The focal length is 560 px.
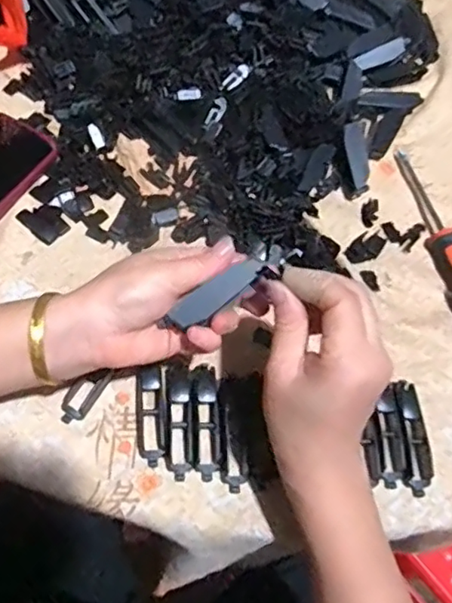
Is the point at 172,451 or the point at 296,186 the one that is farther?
the point at 296,186

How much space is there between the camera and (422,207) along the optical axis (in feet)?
1.685

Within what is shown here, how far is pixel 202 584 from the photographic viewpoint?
58.0 cm

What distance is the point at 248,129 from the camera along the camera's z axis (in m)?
0.483

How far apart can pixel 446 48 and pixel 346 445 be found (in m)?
0.477

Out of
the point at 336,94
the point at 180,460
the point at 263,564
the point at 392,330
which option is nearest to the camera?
the point at 180,460

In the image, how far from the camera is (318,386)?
0.999 feet

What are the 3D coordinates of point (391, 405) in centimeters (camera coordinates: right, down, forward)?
(11.8, 7.4, 42.2)

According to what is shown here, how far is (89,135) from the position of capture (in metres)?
0.481

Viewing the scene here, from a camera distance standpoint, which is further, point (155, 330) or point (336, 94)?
point (336, 94)

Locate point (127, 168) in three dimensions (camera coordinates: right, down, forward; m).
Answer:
(-0.086, -0.115, 0.475)

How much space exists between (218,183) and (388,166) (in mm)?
167

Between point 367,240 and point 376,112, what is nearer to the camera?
point 367,240

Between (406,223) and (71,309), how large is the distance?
12.43 inches

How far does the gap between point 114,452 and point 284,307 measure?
0.536 ft

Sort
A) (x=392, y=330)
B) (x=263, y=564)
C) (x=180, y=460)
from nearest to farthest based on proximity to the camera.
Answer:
(x=180, y=460), (x=392, y=330), (x=263, y=564)

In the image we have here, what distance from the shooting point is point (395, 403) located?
424 millimetres

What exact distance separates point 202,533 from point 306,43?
0.435 m

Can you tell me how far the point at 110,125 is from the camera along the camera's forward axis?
490 mm

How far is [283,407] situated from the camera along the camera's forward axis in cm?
31.7

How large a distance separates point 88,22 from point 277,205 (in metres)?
0.263

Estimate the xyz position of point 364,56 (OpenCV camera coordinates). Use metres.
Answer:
(0.140, -0.248, 0.558)

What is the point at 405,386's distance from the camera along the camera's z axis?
1.412ft
